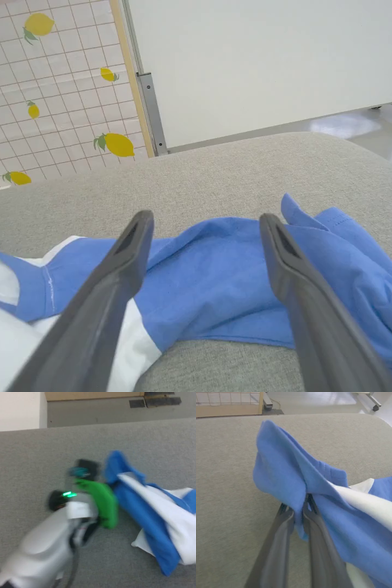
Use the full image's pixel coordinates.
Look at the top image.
Relative to point [32, 148], the white wheeled board at [272, 65] is further back by 0.197m.
From the camera's viewpoint, the closer of point [372, 268] and point [44, 51] is point [372, 268].
In the comparison between point [141, 300] and point [357, 285], the closer to the camera is point [357, 285].
Along the camera's viewing axis, point [144, 372] is 0.148m out.
The camera's distance to point [212, 103] comes out to 1.036m.
Point [32, 148] lies at a distance from point [44, 51] of about 0.283m.
Straight-line distance, point [144, 372] to the white wheeled board at [272, 65]: 1.092m.
